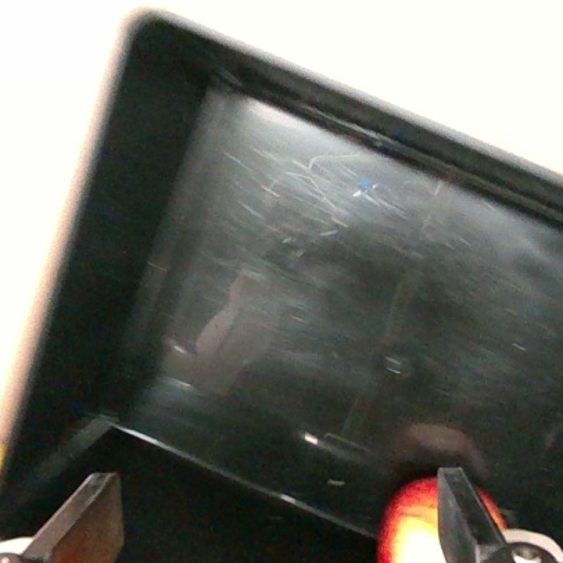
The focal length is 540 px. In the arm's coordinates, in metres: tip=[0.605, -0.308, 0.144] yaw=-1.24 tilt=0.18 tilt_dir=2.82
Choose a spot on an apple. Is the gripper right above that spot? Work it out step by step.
Apple: at (412, 551)
Spot straight below the gripper: (326, 328)
Offset right in the image: about 0.048 m
Offset up in the image: about -0.095 m
Image right, in the arm's axes = (cos(yaw), sin(yaw)) = (cos(-1.24), sin(-1.24)) = (0.325, -0.946)
Image up, in the arm's axes = (-sin(yaw), cos(yaw)) = (0.946, 0.325)
Move = offset right * image right + offset up * image up = 0.048 * (0.325, -0.946) + (-0.095) * (0.946, 0.325) = (-0.074, -0.076) m
Goal = tip + move = (0.605, -0.308) + (-0.074, -0.076) = (0.531, -0.384) m
Length of the move = sqrt((-0.074)^2 + (-0.076)^2) = 0.106 m
Lined up (within 0.02 m)? 0.106 >= 0.02, so no
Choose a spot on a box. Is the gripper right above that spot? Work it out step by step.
Box: at (423, 289)
Spot straight below the gripper: (326, 328)
Offset right in the image: about 0.055 m
Offset up in the image: about 0.024 m
Image right, in the arm's axes = (cos(yaw), sin(yaw)) = (cos(-1.24), sin(-1.24)) = (0.325, -0.946)
Image up, in the arm's axes = (-sin(yaw), cos(yaw)) = (0.946, 0.325)
Move = offset right * image right + offset up * image up = 0.055 * (0.325, -0.946) + 0.024 * (0.946, 0.325) = (0.041, -0.044) m
Goal = tip + move = (0.605, -0.308) + (0.041, -0.044) = (0.646, -0.352) m
Length of the move = sqrt(0.041^2 + (-0.044)^2) = 0.060 m
Lined up (within 0.02 m)? 0.060 >= 0.02, so no
